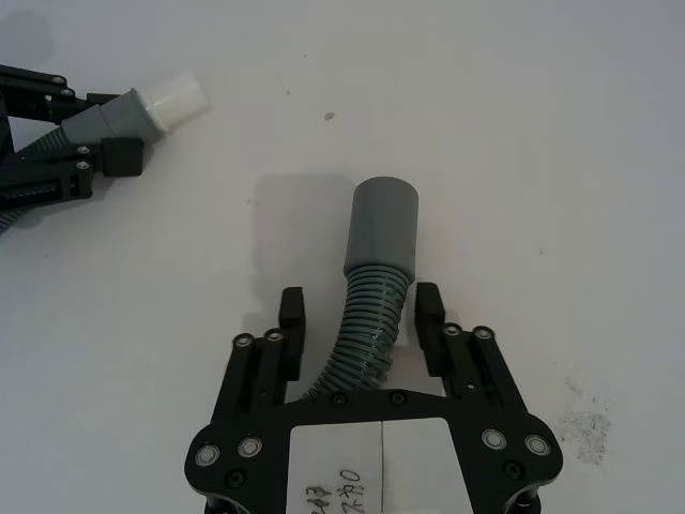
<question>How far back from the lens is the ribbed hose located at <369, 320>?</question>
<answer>154 millimeters</answer>
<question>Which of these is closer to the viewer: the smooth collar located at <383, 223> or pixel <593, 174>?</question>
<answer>the smooth collar located at <383, 223></answer>
